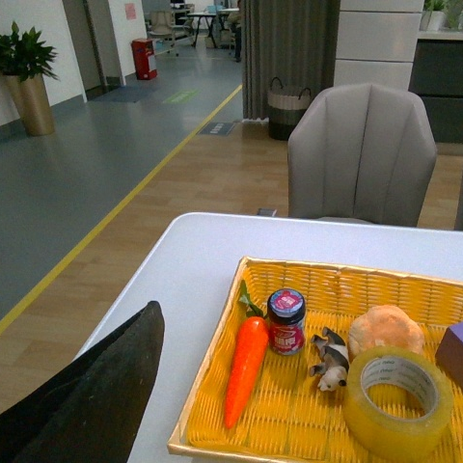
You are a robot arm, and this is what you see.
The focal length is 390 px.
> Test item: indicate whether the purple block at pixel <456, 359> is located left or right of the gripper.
Right
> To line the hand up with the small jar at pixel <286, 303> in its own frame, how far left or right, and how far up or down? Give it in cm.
Right 0.1 centimetres, down 23.0 centimetres
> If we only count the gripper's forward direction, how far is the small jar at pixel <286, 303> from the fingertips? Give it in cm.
28.2 centimetres
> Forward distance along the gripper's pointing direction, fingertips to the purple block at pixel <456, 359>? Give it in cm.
24.5 centimetres
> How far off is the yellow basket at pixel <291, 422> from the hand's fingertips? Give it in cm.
37.1 centimetres
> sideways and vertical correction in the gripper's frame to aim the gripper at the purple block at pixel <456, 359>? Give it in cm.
Right 20.4 centimetres, down 28.6 centimetres
